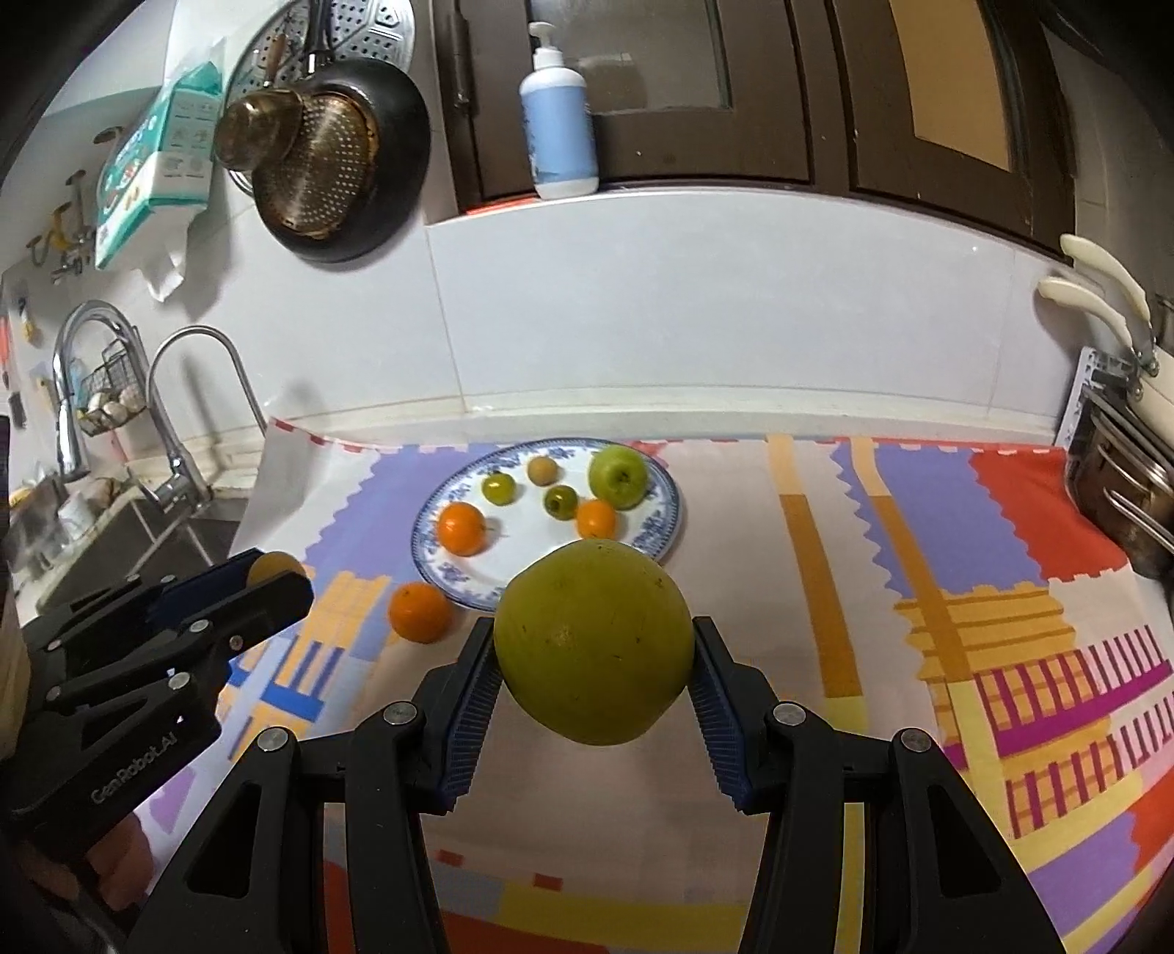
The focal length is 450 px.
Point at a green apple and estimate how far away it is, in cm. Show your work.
Position in the image: (617, 475)
Edges: (617, 445), (617, 509)
Apparent size = 509 - 445 = 64 px
Physical size ≈ 5.0 cm
Distance = focal length * physical size / apparent size = 450 * 5.0 / 64 = 35.2 cm
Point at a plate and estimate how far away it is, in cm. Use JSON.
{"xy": [523, 531], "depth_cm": 35.9}
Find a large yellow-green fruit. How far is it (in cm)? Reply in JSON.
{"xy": [593, 630], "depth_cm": 9.1}
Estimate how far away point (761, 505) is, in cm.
35.5
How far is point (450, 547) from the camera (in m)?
0.33
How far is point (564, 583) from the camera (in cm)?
9.7
